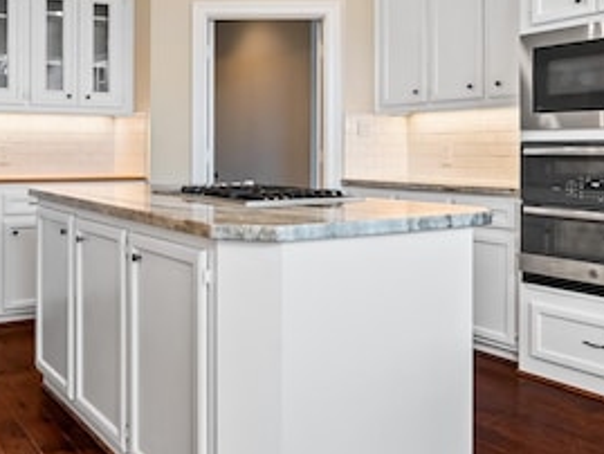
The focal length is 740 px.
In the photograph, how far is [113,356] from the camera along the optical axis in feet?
8.16

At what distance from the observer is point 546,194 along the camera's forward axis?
3.74 meters

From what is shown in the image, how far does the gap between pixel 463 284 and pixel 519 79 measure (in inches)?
75.4

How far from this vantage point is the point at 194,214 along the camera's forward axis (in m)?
2.07

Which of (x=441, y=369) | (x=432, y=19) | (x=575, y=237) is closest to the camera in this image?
(x=441, y=369)

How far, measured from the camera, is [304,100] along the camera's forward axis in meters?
5.57

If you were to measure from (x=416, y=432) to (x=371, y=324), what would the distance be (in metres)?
0.37

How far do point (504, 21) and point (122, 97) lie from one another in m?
2.51

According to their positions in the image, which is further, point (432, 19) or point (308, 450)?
point (432, 19)

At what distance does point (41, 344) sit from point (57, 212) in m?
0.68

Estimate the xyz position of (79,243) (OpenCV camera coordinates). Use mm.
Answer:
(-817, 62, 2646)

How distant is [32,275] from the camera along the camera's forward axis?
4541 mm

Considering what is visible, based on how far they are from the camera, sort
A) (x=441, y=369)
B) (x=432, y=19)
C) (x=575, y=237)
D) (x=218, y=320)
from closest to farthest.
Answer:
(x=218, y=320) → (x=441, y=369) → (x=575, y=237) → (x=432, y=19)

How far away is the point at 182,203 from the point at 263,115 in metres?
3.69

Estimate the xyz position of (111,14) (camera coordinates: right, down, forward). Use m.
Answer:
(-1.33, -1.48, 4.95)

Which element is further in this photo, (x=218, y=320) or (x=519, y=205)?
(x=519, y=205)

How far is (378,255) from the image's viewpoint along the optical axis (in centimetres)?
209

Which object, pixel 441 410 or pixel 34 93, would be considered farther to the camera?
pixel 34 93

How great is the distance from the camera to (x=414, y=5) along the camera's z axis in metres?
4.77

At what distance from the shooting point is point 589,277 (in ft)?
11.8

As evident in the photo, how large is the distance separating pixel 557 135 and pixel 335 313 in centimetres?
209

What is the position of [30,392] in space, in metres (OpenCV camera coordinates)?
(-1.24, 0.75, 3.30)

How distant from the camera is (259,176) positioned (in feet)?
20.0
